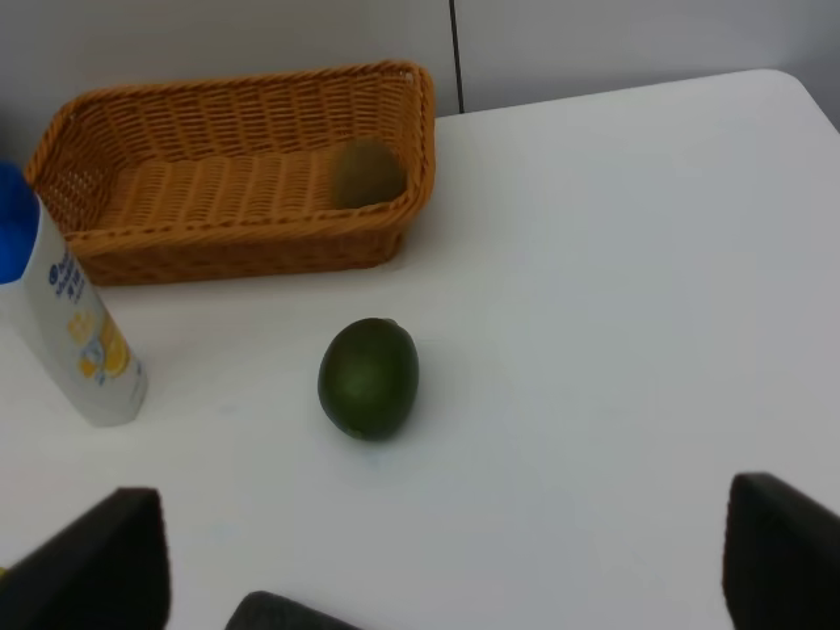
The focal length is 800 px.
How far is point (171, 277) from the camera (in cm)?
55.5
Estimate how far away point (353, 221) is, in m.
0.488
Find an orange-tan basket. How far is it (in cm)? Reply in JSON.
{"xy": [173, 183], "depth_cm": 63.8}
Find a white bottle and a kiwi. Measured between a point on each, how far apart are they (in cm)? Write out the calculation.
White bottle: at (54, 307), depth ≈ 40.4 cm
Kiwi: at (369, 176), depth ≈ 52.9 cm
Offset across the image ≈ 17.3 cm
Depth offset = 52.9 - 40.4 = 12.5 cm
Distance = √(offset across the image² + depth offset²) = √(17.3² + 12.5²) = 21.3 cm
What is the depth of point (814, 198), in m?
0.551
